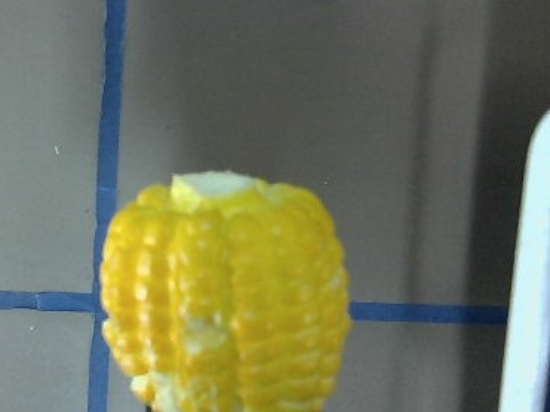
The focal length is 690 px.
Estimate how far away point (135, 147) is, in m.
0.336
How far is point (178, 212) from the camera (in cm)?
13.3
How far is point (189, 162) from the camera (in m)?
0.338
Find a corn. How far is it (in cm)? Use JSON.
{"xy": [224, 279], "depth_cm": 12.4}
